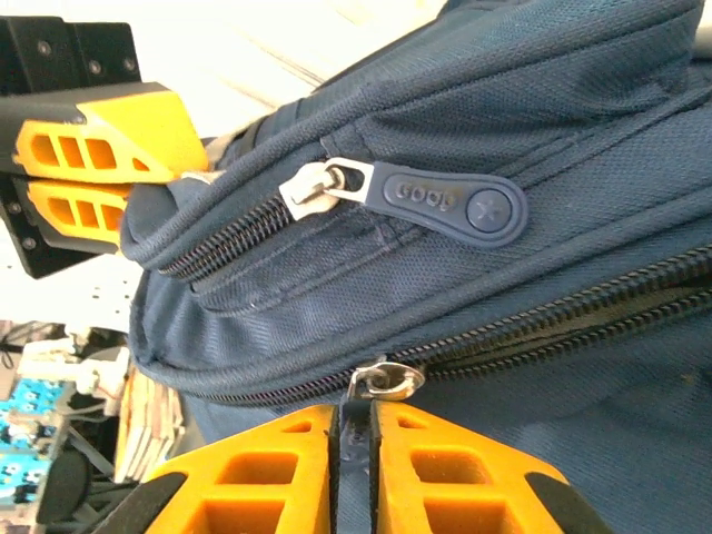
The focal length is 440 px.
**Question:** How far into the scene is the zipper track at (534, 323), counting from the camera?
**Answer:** around 10.1 centimeters

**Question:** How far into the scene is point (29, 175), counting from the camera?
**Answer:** around 16.2 centimeters

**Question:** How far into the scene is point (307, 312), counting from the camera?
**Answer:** around 9.8 centimeters

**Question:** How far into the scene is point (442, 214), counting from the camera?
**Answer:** around 9.1 centimeters

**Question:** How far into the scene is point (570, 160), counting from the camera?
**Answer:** around 9.7 centimeters

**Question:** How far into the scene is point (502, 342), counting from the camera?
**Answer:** around 10.4 centimeters

